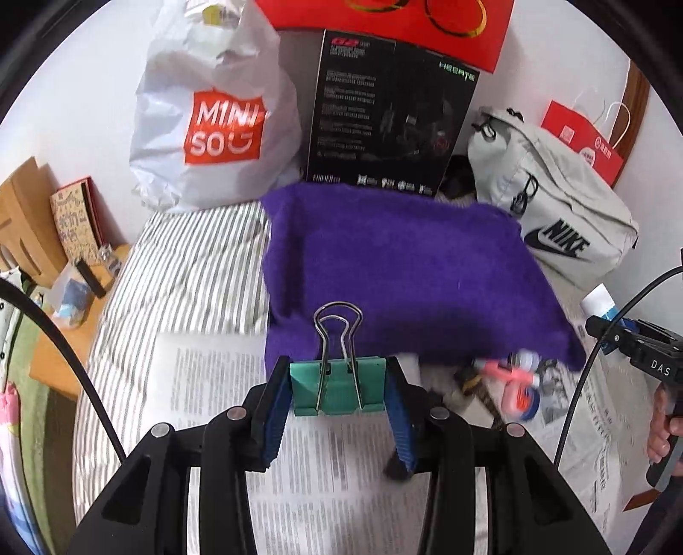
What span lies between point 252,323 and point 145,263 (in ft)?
0.53

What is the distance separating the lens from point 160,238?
0.27m

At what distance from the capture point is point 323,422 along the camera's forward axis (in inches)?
6.73

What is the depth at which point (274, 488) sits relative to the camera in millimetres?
131

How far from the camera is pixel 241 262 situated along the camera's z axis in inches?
10.34

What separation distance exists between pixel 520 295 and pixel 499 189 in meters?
0.17

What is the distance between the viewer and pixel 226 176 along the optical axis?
0.27 meters

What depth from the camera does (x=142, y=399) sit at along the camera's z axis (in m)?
0.15

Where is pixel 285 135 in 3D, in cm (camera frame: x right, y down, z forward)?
(-6.6, -17.2, 27.8)

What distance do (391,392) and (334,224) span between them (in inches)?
9.70

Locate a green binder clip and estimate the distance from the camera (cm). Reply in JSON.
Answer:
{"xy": [339, 387], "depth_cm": 10.3}

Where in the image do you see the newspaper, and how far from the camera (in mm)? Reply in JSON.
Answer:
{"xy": [341, 470], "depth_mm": 148}

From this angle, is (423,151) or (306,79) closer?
(306,79)

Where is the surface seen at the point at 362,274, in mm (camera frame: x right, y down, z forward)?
(22, -3, 265)

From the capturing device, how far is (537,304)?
0.27 m

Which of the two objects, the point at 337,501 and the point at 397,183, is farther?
the point at 397,183

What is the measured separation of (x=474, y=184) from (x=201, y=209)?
470 mm

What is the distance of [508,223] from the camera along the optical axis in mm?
333

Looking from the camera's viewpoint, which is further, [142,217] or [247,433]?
[142,217]
